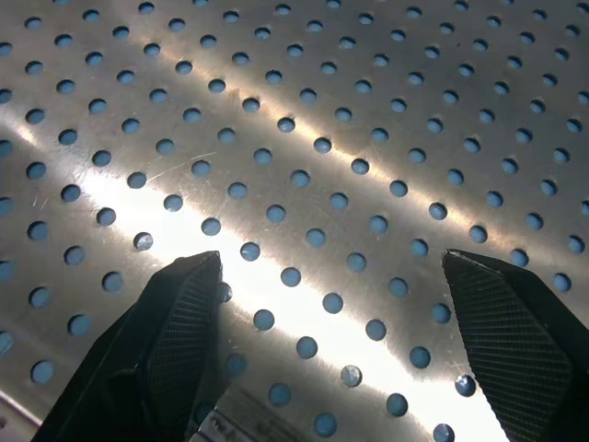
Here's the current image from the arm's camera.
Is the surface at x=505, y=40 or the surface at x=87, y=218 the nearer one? surface at x=87, y=218
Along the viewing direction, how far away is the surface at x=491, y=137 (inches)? 5.5
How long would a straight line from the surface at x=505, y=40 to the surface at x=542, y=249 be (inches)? 3.8
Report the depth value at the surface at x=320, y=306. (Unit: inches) 4.4
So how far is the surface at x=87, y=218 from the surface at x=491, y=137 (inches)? 5.9
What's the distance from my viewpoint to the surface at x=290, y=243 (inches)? 4.6
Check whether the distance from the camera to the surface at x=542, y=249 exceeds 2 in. yes
